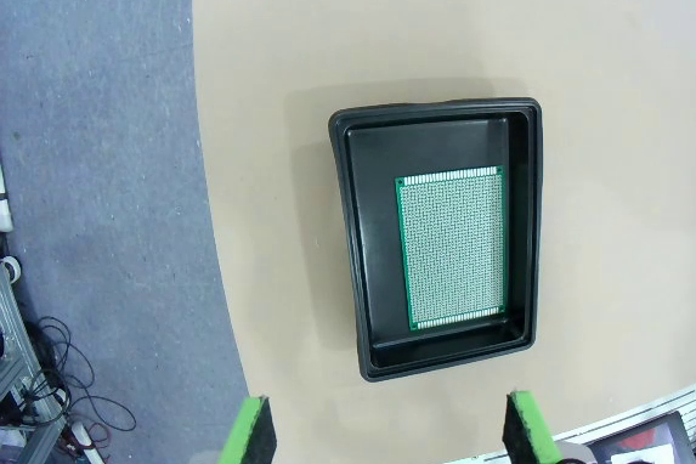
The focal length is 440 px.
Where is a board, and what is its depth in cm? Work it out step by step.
Pixel: (452, 249)
Edge pixels: (403, 253), (505, 243)
Apparent span = √((505 − 403)² + (253 − 243)²) = 102 px
Physical span ≈ 8.0 cm
Distance = focal length × physical span ÷ apparent span = 440 × 8.0 ÷ 102 = 34.5 cm
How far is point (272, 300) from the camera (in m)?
0.312
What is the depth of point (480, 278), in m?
0.335
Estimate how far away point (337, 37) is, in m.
0.253
